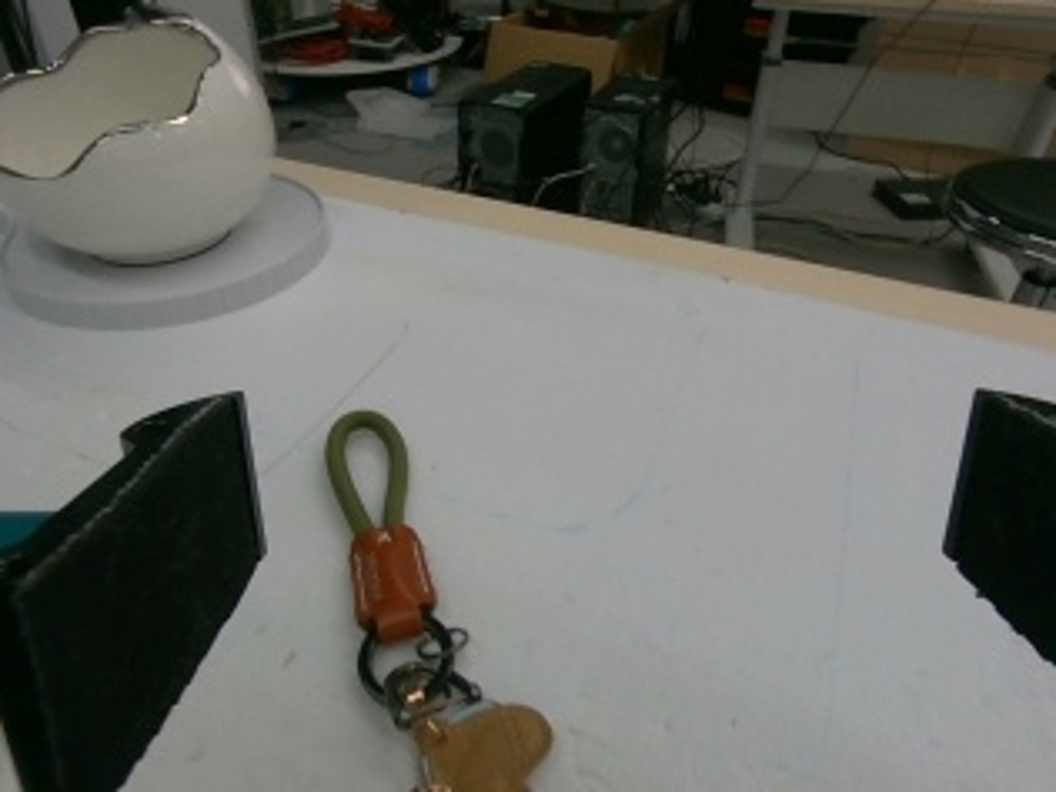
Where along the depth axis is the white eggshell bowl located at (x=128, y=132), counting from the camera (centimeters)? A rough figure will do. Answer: About 31 centimeters.
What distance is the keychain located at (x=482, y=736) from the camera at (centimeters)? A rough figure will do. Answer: About 19 centimeters.
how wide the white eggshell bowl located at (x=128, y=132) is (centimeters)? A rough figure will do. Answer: About 13 centimeters.
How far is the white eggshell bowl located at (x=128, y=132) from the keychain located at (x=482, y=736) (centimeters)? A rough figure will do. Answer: About 28 centimeters.
